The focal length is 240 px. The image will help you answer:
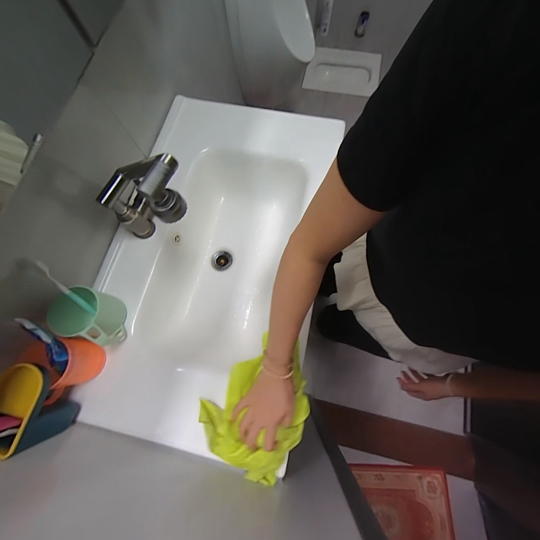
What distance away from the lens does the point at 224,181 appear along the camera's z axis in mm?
676

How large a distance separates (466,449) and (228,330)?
49.39 inches

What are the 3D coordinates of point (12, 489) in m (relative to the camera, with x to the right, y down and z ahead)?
(-0.314, 0.268, 0.293)

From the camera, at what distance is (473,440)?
1064mm

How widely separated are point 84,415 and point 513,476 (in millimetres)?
1387

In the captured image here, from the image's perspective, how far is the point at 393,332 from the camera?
15.93 inches

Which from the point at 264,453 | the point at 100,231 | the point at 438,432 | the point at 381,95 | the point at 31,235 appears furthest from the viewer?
the point at 438,432

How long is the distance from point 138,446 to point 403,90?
2.003ft

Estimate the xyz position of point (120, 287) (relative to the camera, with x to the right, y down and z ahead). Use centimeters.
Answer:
(-32.9, 3.8, 53.1)

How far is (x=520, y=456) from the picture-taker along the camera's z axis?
86.2 centimetres

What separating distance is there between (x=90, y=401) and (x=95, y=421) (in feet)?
0.122

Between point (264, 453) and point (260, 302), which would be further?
point (260, 302)

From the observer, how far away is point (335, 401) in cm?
117.9

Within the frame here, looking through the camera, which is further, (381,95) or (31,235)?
(31,235)

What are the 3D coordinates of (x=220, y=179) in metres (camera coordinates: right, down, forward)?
(-0.138, -0.253, 0.670)

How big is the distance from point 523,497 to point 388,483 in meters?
0.441

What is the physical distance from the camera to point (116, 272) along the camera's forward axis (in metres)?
0.529

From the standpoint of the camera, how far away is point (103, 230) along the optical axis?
0.548 metres

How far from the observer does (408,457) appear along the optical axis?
3.508ft

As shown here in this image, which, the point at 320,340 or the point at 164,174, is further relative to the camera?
the point at 320,340

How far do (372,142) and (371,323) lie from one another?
320 millimetres

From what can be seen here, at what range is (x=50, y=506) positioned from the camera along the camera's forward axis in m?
0.287

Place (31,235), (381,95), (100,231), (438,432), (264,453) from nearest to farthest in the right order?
(381,95) → (264,453) → (31,235) → (100,231) → (438,432)
